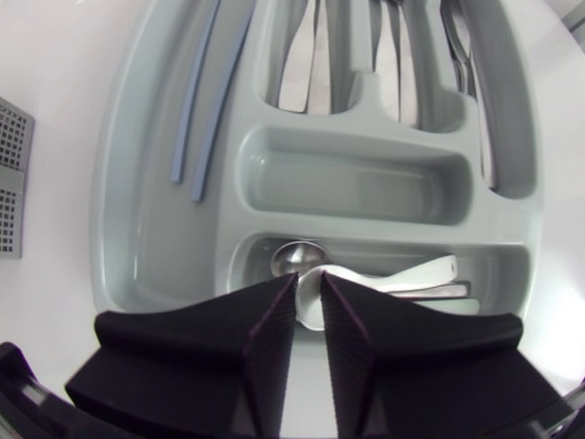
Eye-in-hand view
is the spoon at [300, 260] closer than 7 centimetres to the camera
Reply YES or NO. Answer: NO
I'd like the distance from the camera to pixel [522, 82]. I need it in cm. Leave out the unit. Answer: 13.1
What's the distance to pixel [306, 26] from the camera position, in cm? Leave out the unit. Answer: 17.3
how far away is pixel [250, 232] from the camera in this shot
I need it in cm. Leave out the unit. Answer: 13.1
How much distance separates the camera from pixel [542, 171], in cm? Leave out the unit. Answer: 12.8
